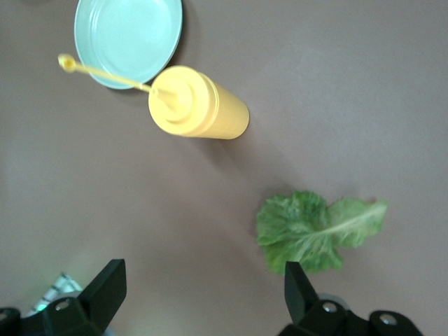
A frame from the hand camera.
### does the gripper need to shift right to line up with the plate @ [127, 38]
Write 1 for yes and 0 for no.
0

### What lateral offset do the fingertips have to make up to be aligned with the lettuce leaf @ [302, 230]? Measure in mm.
116 mm right.

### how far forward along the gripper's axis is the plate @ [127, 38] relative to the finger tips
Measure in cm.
30.7 cm.

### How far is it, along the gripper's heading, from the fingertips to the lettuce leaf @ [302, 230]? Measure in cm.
19.3 cm.

